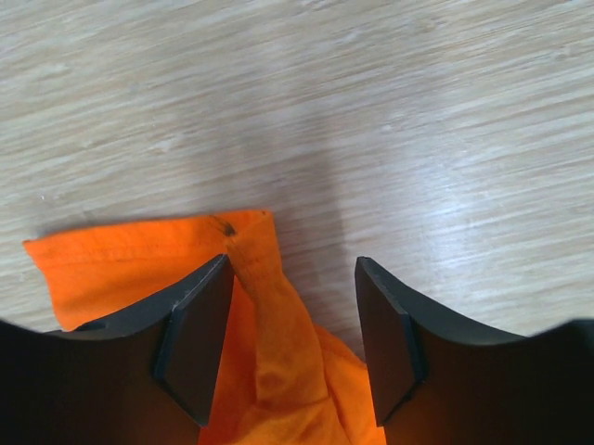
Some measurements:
Along the viewing direction, how far away is the surface at (134, 340) in mm? Return JSON.
Answer:
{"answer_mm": 63}
Along the viewing direction, how far away is the surface at (12, 342) in mm? Return JSON.
Answer:
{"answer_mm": 40}
Along the viewing direction, how far away is the surface at (416, 396) in mm? Return JSON.
Answer:
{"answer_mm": 74}
Along the viewing direction, how far away is the surface at (34, 163) in mm? Return JSON.
Answer:
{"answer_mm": 176}
Along the viewing direction, how far away is the surface at (504, 172) in mm? Return JSON.
Answer:
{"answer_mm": 162}
Along the viewing direction, how far away is the surface at (344, 385) in mm? Return JSON.
Answer:
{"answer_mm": 159}
please estimate depth for the surface at (267, 373)
(in mm) Return JSON.
Answer:
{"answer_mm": 141}
